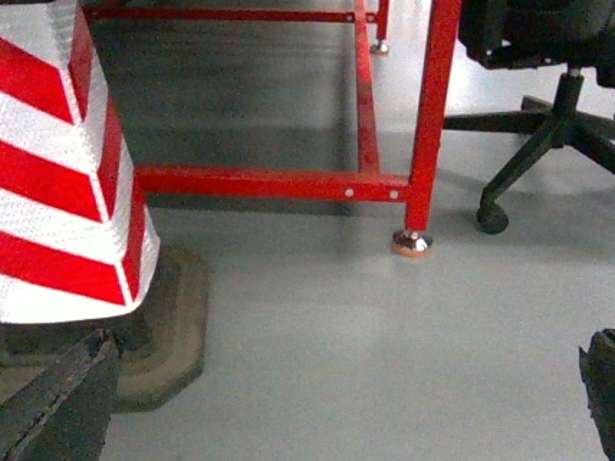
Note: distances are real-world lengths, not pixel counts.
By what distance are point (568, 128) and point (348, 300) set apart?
0.654 meters

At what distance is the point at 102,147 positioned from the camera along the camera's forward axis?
751 millimetres

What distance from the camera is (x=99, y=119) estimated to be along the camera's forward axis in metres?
0.749

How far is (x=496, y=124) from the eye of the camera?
4.529 feet

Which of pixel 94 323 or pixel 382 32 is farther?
pixel 382 32

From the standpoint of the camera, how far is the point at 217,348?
2.967 feet

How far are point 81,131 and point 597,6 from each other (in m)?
0.825

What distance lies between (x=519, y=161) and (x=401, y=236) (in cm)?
30.7

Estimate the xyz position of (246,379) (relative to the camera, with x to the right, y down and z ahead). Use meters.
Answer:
(-0.090, 0.220, 0.852)

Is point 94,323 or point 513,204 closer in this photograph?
point 94,323

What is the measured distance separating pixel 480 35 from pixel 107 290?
0.836 metres

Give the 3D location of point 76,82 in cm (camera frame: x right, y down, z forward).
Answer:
(-27.7, -17.8, 68.4)

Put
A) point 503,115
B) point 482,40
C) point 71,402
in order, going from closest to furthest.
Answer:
point 71,402 → point 482,40 → point 503,115

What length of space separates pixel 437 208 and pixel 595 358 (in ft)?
3.905

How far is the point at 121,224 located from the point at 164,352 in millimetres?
202

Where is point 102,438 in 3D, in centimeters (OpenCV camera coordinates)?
(-3.4, 3.4, 9.5)

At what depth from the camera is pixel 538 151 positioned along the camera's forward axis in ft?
4.051

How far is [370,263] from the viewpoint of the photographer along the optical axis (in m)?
1.094

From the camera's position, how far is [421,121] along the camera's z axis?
3.200ft

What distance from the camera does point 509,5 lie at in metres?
1.089

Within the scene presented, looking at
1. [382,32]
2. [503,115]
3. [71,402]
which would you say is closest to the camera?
[71,402]

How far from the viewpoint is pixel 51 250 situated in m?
0.751
